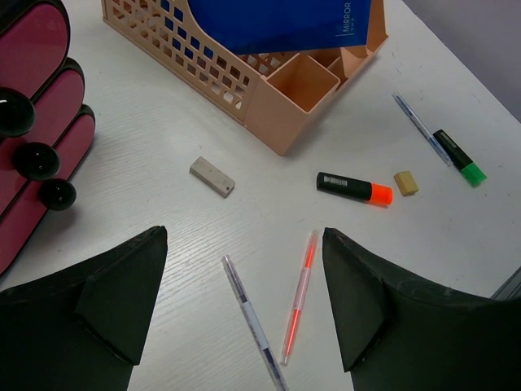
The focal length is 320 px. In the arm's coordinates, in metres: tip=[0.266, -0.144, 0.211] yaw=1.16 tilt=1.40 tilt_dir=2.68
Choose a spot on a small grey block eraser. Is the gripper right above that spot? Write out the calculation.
Small grey block eraser: pixel (201, 167)
Going straight down, the gripper lands at: (195, 309)
Offset right in the image ≈ -0.010 m
Offset up in the image ≈ 0.157 m
Image right, in the arm's axes = (cos(yaw), sin(yaw)) = (cos(1.16), sin(1.16)) = (0.399, 0.917)
Image up, in the arm's axes = (-sin(yaw), cos(yaw)) = (-0.917, 0.399)
Move = offset right · image right + offset up · image up = -0.010 · (0.399, 0.917) + 0.157 · (-0.917, 0.399) = (-0.148, 0.053) m
New position = tip + move = (0.266, -0.144) + (-0.148, 0.053) = (0.118, -0.091) m
Length of the move = √((-0.148)² + 0.053²) = 0.157 m
Lined up (within 0.02 m)? 0.157 ≥ 0.02, so no
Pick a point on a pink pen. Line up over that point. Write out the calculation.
Pink pen: pixel (312, 246)
Going straight down, the gripper lands at: (195, 309)
Offset right in the image ≈ 0.130 m
Offset up in the image ≈ 0.077 m
Image right, in the arm's axes = (cos(yaw), sin(yaw)) = (cos(1.16), sin(1.16)) = (0.399, 0.917)
Image up, in the arm's axes = (-sin(yaw), cos(yaw)) = (-0.917, 0.399)
Move = offset right · image right + offset up · image up = 0.130 · (0.399, 0.917) + 0.077 · (-0.917, 0.399) = (-0.019, 0.150) m
New position = tip + move = (0.266, -0.144) + (-0.019, 0.150) = (0.247, 0.006) m
Length of the move = √((-0.019)² + 0.150²) = 0.151 m
Lined up before moving (within 0.02 m)? 0.151 ≥ 0.02, so no
